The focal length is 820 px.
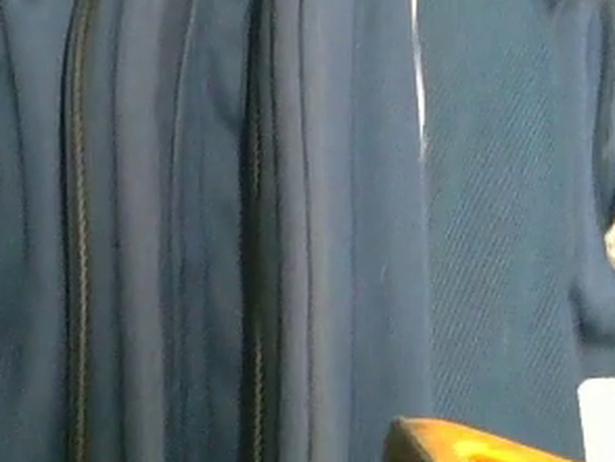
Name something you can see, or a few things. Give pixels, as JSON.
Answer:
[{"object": "backpack", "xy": [126, 189]}]

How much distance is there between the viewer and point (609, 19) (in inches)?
11.66

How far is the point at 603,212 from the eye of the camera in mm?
287

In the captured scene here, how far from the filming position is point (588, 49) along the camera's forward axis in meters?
0.286

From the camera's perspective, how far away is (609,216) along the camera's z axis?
0.946 ft
